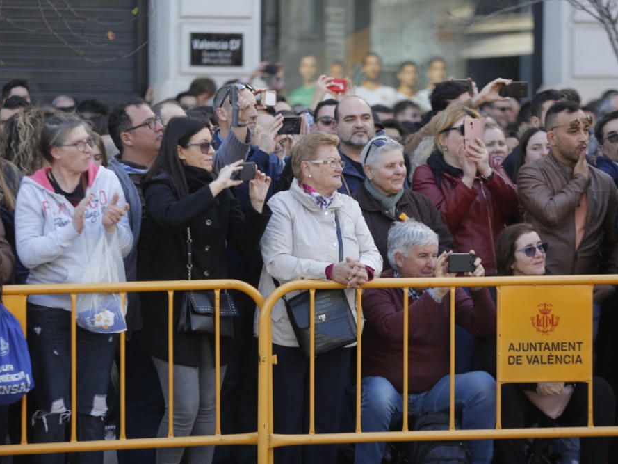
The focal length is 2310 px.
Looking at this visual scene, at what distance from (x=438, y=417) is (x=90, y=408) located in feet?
6.59

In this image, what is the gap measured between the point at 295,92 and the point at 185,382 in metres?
14.1

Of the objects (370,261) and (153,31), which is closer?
(370,261)

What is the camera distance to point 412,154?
16675mm

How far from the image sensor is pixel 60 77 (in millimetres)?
26301

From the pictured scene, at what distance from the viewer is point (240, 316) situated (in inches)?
544

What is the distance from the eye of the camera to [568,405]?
1378 centimetres

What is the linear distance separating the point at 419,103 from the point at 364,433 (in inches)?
574

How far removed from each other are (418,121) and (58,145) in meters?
10.7

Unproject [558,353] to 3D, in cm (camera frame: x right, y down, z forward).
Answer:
(141, 69, 1312)

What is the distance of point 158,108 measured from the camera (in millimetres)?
16121

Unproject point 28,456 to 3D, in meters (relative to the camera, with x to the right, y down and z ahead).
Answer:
(-1.60, 1.28, 13.20)

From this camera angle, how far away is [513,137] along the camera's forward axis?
1987 centimetres

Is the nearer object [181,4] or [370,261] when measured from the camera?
[370,261]

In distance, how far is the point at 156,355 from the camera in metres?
13.0

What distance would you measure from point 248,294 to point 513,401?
6.29 ft

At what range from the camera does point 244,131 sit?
13944mm

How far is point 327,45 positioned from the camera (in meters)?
27.1

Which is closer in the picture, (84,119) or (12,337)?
(12,337)

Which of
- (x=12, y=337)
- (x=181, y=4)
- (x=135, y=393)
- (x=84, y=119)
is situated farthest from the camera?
(x=181, y=4)

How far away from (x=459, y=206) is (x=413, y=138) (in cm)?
209

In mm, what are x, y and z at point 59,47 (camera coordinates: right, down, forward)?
(-2817, -2080, 26114)

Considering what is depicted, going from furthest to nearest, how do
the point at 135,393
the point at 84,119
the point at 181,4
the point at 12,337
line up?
1. the point at 181,4
2. the point at 84,119
3. the point at 135,393
4. the point at 12,337
